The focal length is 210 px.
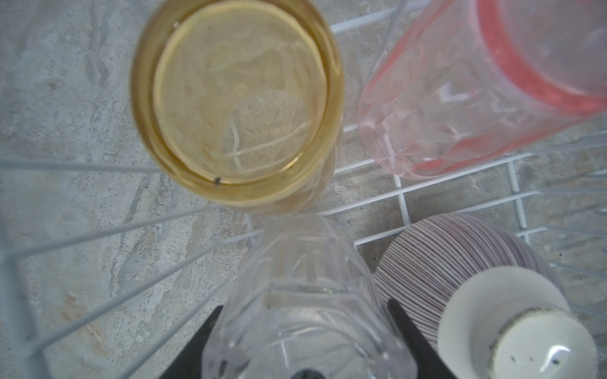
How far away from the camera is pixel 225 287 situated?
177 mm

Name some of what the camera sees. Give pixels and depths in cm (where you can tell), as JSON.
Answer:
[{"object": "clear tumbler", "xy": [305, 295]}, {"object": "yellow tumbler", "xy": [236, 98]}, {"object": "pink tumbler", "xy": [476, 92], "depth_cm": 7.1}]

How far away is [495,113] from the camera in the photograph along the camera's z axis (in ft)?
0.236

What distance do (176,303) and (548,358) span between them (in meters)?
0.232

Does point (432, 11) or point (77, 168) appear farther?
point (77, 168)

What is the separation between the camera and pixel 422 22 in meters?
0.087

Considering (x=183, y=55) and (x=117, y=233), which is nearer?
(x=183, y=55)

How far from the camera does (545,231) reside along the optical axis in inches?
7.02

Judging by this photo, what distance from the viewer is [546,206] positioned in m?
0.178

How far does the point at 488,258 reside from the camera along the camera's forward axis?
0.112 metres

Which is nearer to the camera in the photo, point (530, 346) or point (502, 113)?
point (502, 113)

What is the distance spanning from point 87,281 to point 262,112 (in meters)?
0.195

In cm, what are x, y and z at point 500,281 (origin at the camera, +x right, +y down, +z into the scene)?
(10.0, 4.0, 10.5)

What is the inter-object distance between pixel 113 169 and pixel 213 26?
0.169 metres

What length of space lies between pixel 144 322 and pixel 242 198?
188 mm

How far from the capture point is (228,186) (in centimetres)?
6.2

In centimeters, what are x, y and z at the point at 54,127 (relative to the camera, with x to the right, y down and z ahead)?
(-19.8, -5.1, 17.3)

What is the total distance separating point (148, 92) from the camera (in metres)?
0.062
